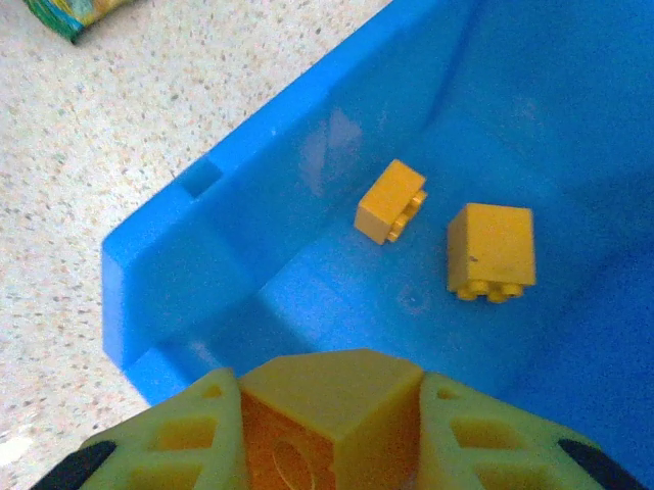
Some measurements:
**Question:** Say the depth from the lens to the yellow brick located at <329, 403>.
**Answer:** Looks like 0.076 metres.

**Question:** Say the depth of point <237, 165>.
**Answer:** Looks like 0.115 metres.

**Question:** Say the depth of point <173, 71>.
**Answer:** Looks like 0.256 metres.

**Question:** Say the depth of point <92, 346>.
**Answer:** Looks like 0.205 metres.

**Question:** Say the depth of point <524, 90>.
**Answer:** Looks like 0.201 metres.

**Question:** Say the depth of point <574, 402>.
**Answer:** Looks like 0.145 metres.

